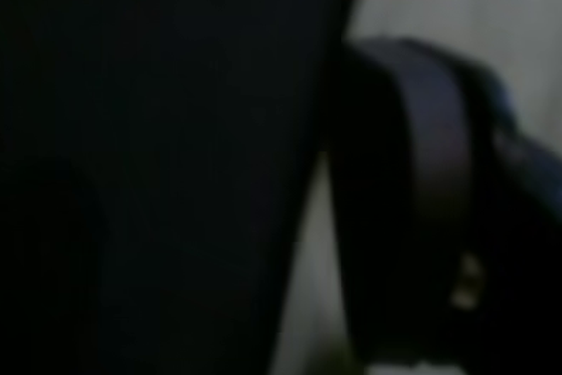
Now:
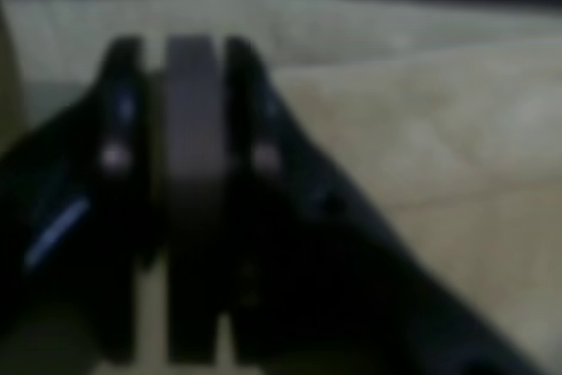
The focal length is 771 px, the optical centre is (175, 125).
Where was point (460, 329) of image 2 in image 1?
on the gripper
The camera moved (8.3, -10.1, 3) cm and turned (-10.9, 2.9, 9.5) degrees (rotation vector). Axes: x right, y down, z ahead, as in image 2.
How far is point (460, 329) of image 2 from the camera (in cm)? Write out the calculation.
Same point in image 1: it moves with the camera, so can't triangulate
Estimated depth ≈ 6.6 cm
